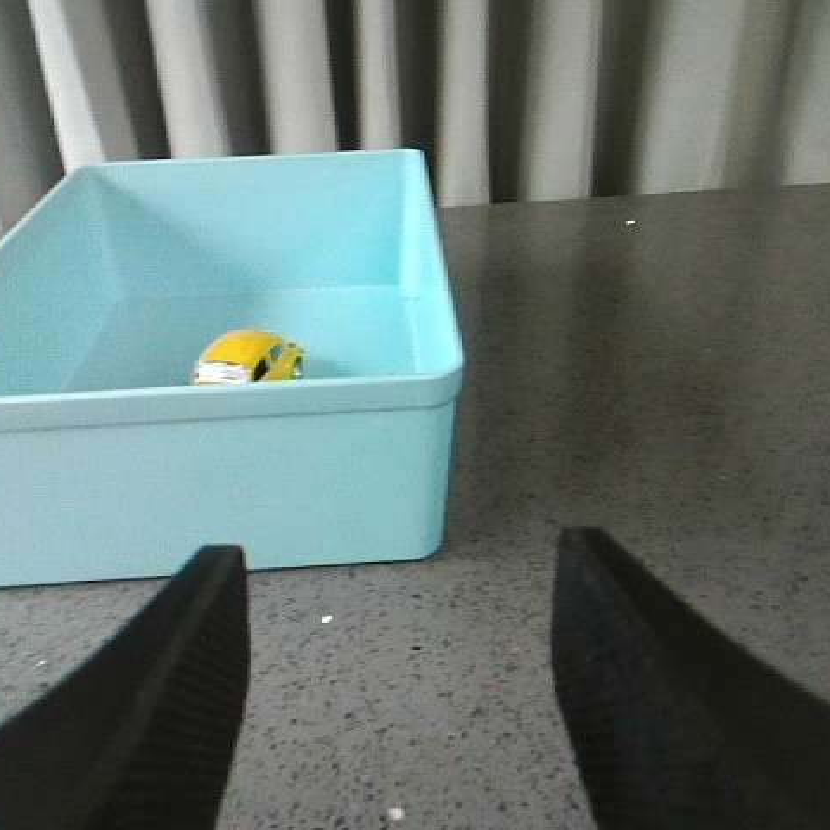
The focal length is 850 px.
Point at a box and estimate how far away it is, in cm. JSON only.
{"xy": [213, 485], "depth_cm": 34.0}
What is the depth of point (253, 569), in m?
0.375
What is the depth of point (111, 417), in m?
0.318
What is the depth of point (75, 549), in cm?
35.6
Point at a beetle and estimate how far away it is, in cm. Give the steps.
Location: (248, 357)
Edge pixels: (200, 358), (304, 353)
Apparent size = sqrt((304 - 200)^2 + (358 - 353)^2) = 104 px
Real size: about 6.2 cm
Distance from the camera = focal length * real size / apparent size = 850 * 6.2 / 104 = 50.7 cm
